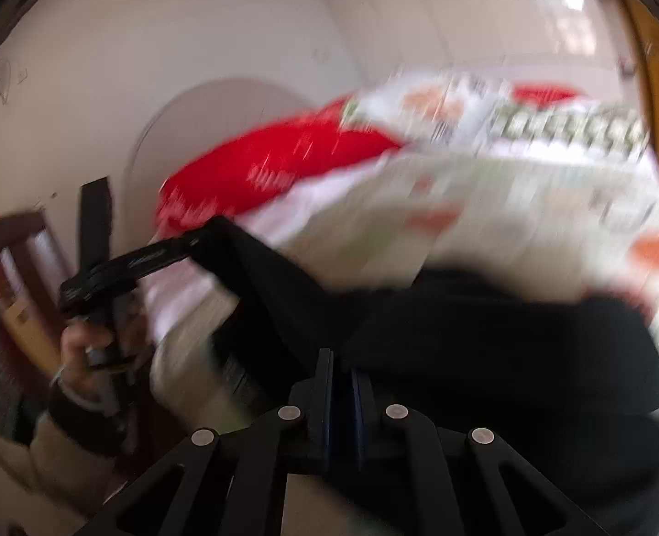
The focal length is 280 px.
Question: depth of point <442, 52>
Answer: about 155.4cm

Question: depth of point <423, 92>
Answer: about 67.9cm

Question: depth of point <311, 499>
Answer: about 16.3cm

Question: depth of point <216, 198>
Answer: about 86.1cm

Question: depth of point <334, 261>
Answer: about 44.0cm

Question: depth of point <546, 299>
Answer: about 21.8cm

